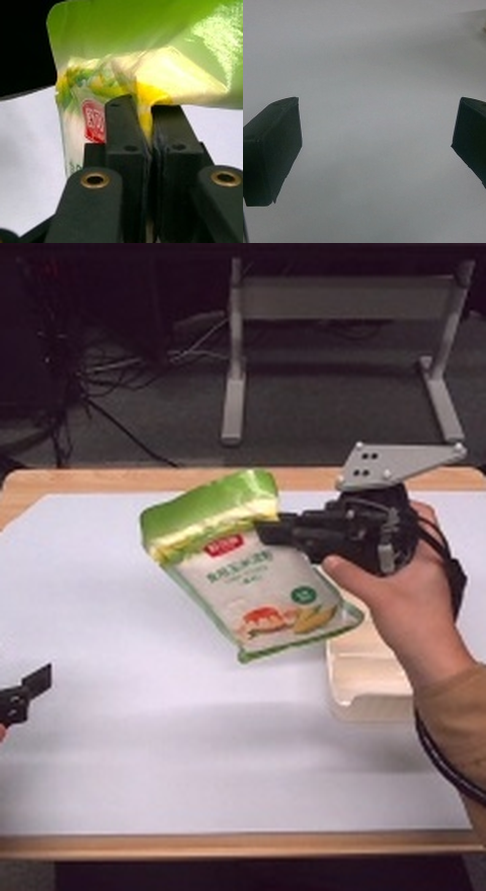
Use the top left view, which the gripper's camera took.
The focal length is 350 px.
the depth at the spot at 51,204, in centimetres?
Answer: About 38.9 centimetres from the camera.
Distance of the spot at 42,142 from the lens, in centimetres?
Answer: The depth is 45.8 centimetres.
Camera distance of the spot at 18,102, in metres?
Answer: Estimated at 0.521 metres.
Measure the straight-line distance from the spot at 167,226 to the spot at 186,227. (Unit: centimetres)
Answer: Close to 0.4 centimetres.
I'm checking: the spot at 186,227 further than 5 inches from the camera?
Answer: Nope
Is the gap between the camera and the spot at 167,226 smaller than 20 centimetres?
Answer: Yep
